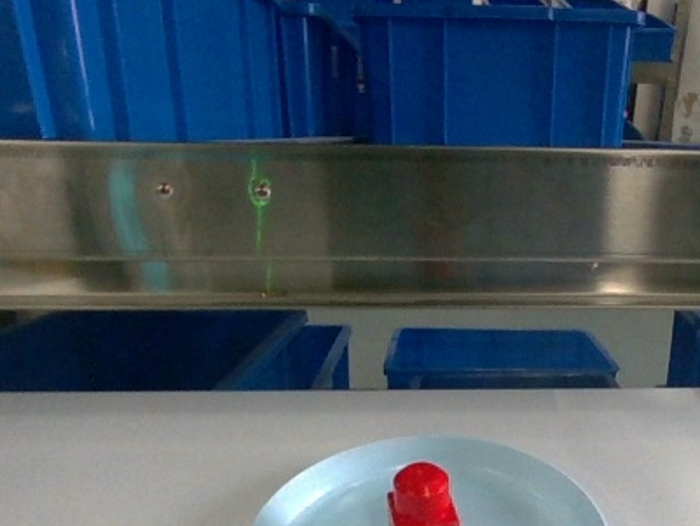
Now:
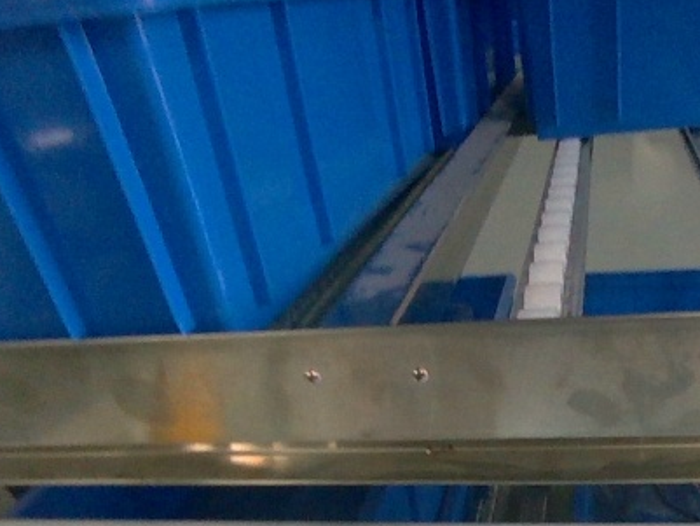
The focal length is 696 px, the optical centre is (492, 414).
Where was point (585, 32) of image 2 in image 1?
[417, 68]
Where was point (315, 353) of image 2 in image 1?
[166, 166]
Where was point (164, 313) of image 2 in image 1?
[34, 122]
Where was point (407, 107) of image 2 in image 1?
[262, 93]
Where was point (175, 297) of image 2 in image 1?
[46, 110]
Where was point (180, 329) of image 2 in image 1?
[47, 139]
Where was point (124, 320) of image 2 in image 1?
out of view
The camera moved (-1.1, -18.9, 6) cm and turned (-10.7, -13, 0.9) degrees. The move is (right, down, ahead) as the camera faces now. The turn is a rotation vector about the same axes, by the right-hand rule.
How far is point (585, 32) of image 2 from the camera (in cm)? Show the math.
Match in image 1: (417, 68)
Lens distortion: small
Corrected for the turn = (417, 68) rotated by (10.7, 13, -0.9) degrees = (569, -113)
Disparity in y = -113 - 32 = -145 px
Pixels from centre = -113 - 414 = -527 px
Depth = (focal length * move down - pixels from centre * move ahead) / disparity = (696 * (-18.9) - (-527) * 6) / (-145) = (-13154.4 - (-3162)) / (-145) = -9992.4 / (-145) = 68.9 cm
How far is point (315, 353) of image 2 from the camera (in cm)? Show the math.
Match in image 1: (166, 166)
Lens distortion: small
Corrected for the turn = (166, 166) rotated by (10.7, 13, -0.9) degrees = (320, 38)
Disparity in y = 38 - 353 = -315 px
Pixels from centre = 38 - 414 = -376 px
Depth = (focal length * move down - pixels from centre * move ahead) / disparity = (696 * (-18.9) - (-376) * 6) / (-315) = (-13154.4 - (-2256)) / (-315) = -10898.4 / (-315) = 34.6 cm
